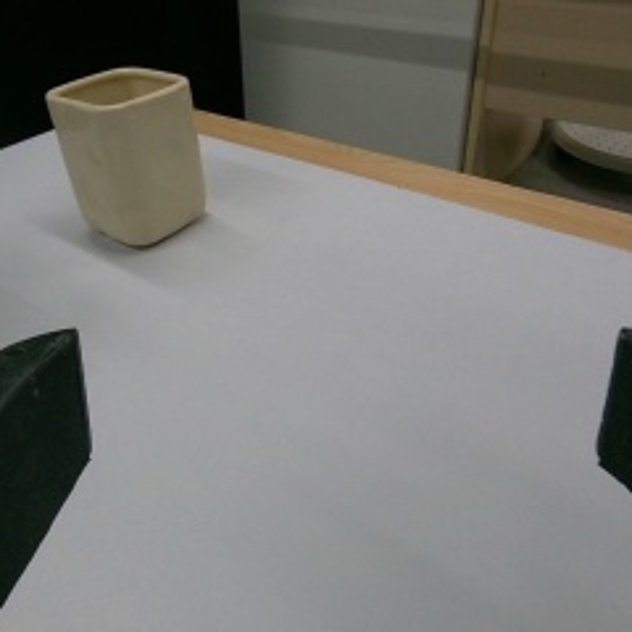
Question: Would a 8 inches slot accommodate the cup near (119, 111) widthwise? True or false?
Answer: true

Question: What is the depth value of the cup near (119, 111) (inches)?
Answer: 14.3 inches

